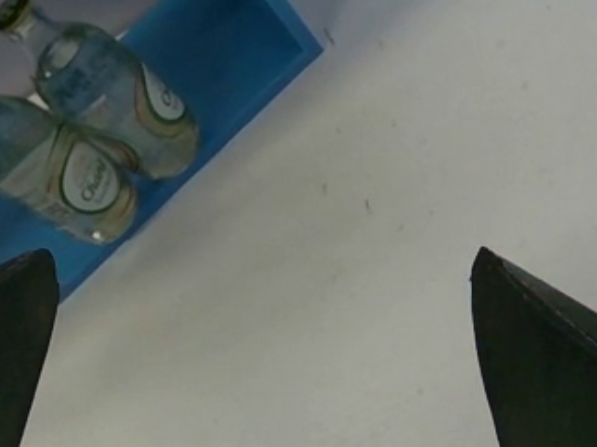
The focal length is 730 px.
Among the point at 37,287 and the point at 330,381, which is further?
the point at 330,381

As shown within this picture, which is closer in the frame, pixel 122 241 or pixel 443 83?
pixel 443 83

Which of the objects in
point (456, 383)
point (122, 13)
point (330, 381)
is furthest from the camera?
point (122, 13)

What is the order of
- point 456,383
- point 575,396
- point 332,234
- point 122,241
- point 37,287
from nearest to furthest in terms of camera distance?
point 575,396
point 37,287
point 456,383
point 332,234
point 122,241

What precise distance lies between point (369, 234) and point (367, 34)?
0.166 m

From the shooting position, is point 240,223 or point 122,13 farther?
point 122,13

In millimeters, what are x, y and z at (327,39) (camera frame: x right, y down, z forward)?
(21, -140, 545)

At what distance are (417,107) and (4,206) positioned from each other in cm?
37.7

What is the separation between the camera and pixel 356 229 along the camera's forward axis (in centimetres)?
45.3

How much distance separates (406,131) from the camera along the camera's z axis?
47.0cm

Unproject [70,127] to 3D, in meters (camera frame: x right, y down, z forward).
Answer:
(-0.152, -0.064, 0.479)

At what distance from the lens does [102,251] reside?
54.3 centimetres

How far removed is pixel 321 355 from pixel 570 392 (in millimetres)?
333

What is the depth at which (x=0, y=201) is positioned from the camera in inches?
25.11

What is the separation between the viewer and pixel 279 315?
452 mm

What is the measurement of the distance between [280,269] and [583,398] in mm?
377

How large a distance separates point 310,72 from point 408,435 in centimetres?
27.5

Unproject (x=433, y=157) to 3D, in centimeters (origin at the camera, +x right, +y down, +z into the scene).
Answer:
(8.4, -4.2, 45.0)

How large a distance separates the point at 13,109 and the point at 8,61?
0.262m

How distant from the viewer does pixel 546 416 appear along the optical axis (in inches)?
4.22

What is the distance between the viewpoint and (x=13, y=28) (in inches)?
16.61

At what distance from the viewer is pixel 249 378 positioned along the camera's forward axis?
1.449 feet

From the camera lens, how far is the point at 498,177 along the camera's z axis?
0.423 m
